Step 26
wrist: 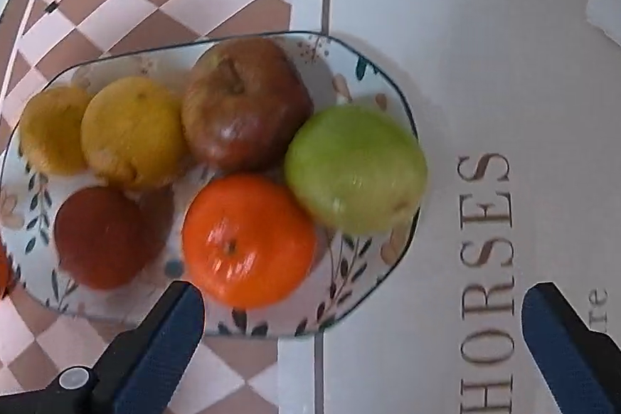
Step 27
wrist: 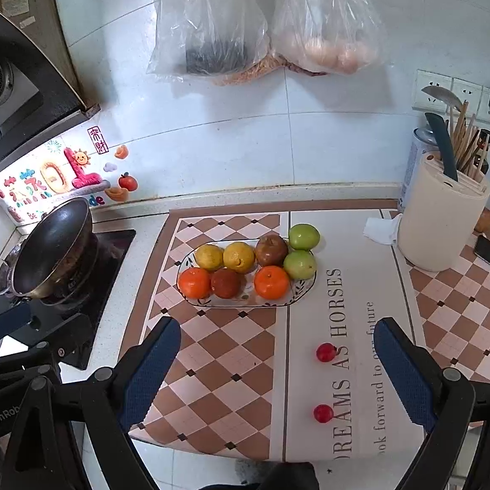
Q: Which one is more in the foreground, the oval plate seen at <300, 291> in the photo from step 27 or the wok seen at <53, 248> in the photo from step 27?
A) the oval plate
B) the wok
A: A
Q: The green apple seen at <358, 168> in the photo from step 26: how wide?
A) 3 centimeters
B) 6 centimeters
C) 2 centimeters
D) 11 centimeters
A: B
